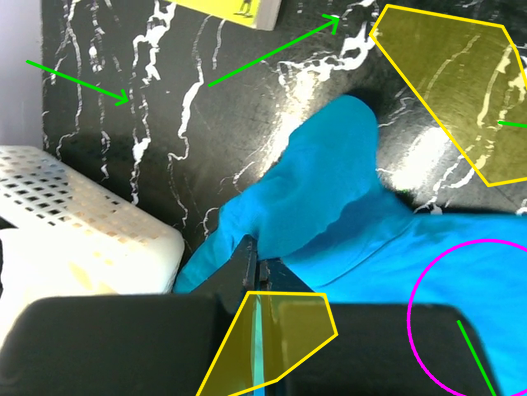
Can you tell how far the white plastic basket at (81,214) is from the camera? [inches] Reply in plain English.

The z-distance from the camera to the white plastic basket at (81,214) is 9.7 inches.

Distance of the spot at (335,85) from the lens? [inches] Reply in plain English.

The scene depth at the spot at (335,85) is 8.1 inches.

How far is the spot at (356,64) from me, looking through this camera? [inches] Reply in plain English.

Measured from the camera, the spot at (356,64) is 7.8 inches away.

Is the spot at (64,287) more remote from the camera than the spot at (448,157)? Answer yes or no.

yes

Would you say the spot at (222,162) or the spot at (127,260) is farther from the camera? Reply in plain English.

In terms of distance to the camera, between the spot at (222,162) and the spot at (127,260) the larger belongs to the spot at (222,162).

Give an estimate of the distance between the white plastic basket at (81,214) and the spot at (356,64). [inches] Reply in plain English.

In the real scene, the white plastic basket at (81,214) and the spot at (356,64) are separated by 8.9 inches, point to point.

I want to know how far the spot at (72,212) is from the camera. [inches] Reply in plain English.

The depth of the spot at (72,212) is 9.6 inches.

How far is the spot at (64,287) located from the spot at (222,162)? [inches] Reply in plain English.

The spot at (64,287) and the spot at (222,162) are 6.0 inches apart.

